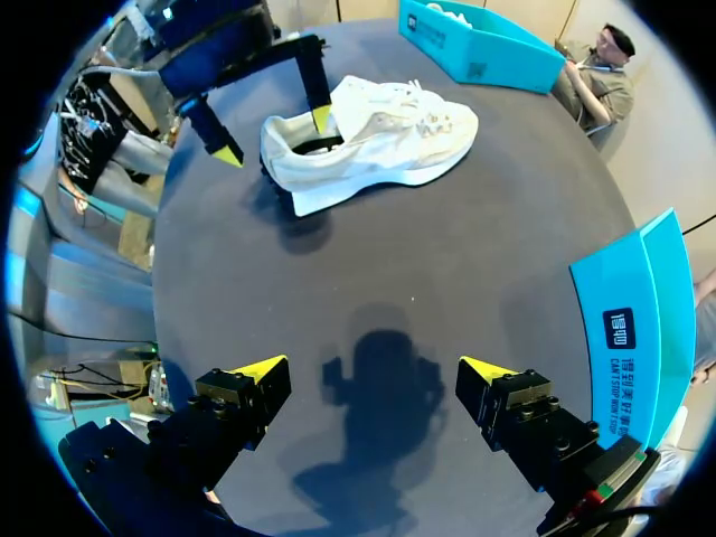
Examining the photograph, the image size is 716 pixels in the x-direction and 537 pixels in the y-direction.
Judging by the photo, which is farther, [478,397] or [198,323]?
[198,323]

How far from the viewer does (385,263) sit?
26.6 cm

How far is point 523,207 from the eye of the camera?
27.8 centimetres

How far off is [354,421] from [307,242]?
217 millimetres

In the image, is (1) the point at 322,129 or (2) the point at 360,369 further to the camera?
(2) the point at 360,369

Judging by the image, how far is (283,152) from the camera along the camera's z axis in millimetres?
192

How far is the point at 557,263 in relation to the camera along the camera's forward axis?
0.260 metres

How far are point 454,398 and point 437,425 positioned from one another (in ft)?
0.124

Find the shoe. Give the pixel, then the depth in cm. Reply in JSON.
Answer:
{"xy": [391, 141], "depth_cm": 21.2}

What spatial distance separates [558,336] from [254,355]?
0.395 meters

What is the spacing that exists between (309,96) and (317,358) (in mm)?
264

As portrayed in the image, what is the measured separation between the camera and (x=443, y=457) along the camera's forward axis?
21.4cm

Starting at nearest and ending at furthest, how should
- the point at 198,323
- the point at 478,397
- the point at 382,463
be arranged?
the point at 478,397
the point at 382,463
the point at 198,323

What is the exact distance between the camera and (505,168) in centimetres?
29.3

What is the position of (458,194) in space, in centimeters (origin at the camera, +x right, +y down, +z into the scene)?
(11.1, -10.7, 28.3)

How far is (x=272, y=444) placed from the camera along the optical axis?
0.220 meters

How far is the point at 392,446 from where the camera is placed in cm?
22.0

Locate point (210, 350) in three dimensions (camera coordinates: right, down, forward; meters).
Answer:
(-0.216, 0.100, 0.247)
